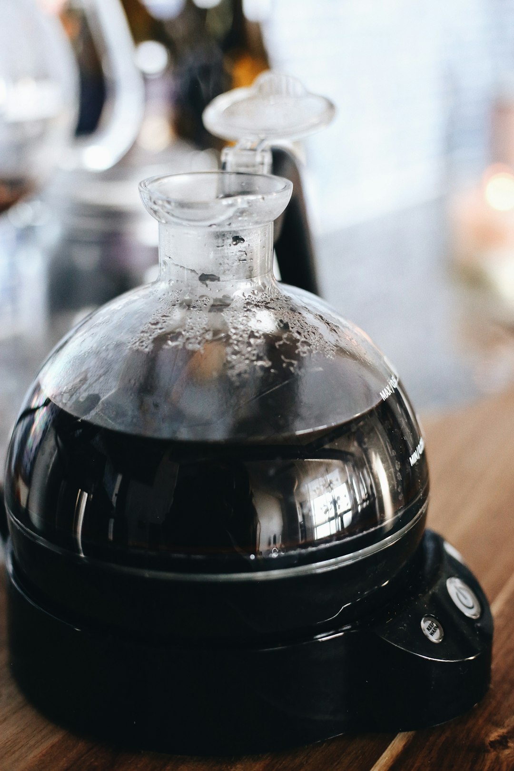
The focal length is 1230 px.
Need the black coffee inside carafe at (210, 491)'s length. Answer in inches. 5.4
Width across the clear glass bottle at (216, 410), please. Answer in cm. 13.6
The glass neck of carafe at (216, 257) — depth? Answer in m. 0.441
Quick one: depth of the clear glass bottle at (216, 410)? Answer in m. 0.414
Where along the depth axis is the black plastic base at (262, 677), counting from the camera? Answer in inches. 16.3
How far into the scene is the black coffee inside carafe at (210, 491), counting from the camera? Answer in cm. 39.7
